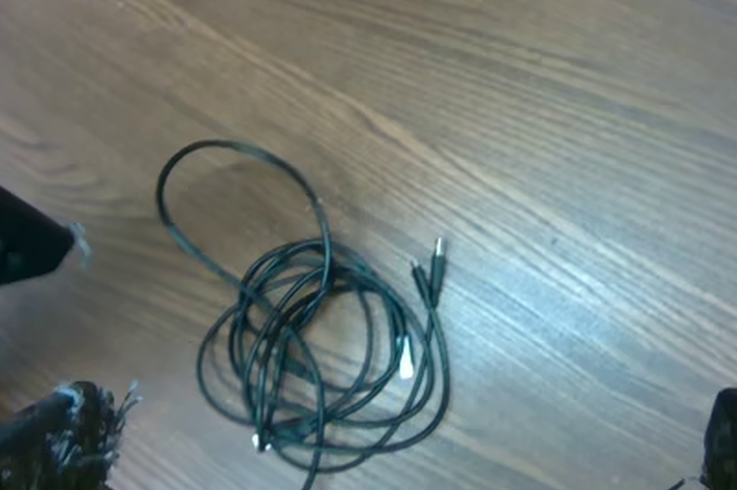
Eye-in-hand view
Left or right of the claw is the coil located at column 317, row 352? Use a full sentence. The coil located at column 317, row 352 lies to the gripper's left.
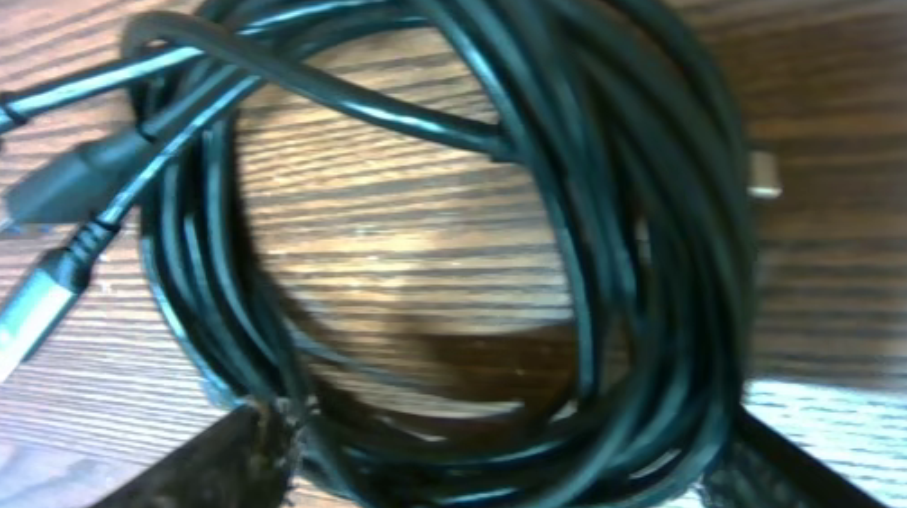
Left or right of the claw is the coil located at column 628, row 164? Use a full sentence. The coil located at column 628, row 164 lies to the gripper's right.
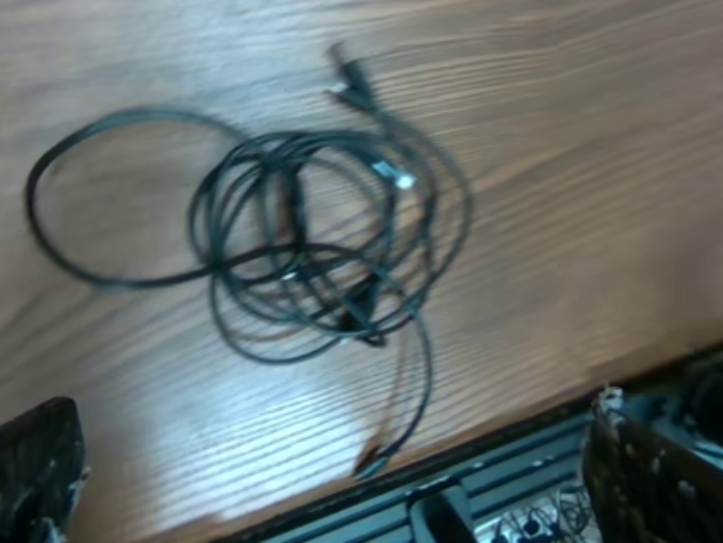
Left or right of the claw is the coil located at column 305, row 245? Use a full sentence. The coil located at column 305, row 245 lies to the gripper's left.
